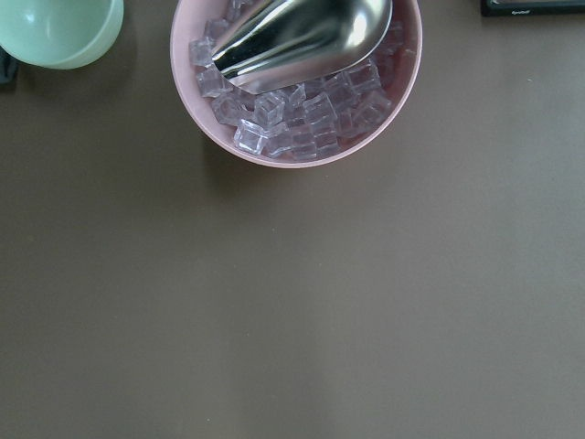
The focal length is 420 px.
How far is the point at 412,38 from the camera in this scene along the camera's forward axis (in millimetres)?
329

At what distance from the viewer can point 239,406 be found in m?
0.42

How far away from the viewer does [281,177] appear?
43.0 cm

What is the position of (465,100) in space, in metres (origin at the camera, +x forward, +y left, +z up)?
(0.413, -0.168, 0.115)

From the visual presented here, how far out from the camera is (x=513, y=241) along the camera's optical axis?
1.324 ft

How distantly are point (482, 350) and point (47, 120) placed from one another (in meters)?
0.51

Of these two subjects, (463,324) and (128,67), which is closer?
(463,324)

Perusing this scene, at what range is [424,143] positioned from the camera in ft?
1.36

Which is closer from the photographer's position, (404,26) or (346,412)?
(404,26)

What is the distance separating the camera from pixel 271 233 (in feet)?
1.41

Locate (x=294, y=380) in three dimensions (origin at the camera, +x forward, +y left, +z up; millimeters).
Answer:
(421, -1, -162)

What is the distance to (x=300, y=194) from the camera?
42.7 cm

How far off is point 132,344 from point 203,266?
11.0 centimetres

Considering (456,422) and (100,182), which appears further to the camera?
(100,182)

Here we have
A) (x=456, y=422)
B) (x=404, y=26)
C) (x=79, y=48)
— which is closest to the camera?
(x=404, y=26)

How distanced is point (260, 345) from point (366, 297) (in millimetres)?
117

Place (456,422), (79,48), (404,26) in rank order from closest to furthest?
1. (404,26)
2. (456,422)
3. (79,48)

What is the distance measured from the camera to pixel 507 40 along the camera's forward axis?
41.1 centimetres

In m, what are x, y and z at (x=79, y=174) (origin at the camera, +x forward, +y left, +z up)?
(0.452, 0.229, 0.047)

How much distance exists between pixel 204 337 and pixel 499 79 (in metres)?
0.39

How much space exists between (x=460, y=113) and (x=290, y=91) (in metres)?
0.17

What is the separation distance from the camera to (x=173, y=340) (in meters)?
0.43

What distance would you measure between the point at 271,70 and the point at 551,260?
1.026ft
